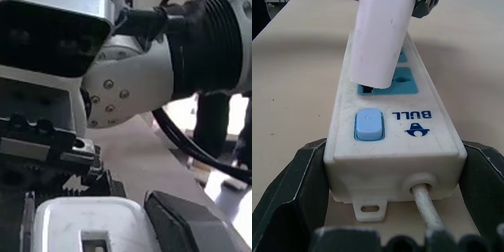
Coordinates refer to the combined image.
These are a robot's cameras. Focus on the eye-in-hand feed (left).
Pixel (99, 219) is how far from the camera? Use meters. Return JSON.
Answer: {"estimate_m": 0.091}
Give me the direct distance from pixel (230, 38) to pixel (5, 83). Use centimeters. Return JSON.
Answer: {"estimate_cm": 15.0}
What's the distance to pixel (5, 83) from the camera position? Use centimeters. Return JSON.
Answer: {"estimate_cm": 18.9}
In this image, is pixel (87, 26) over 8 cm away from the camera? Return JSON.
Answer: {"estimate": true}
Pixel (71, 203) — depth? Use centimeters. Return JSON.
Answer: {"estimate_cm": 9.4}
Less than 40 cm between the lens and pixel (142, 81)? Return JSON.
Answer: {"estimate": true}
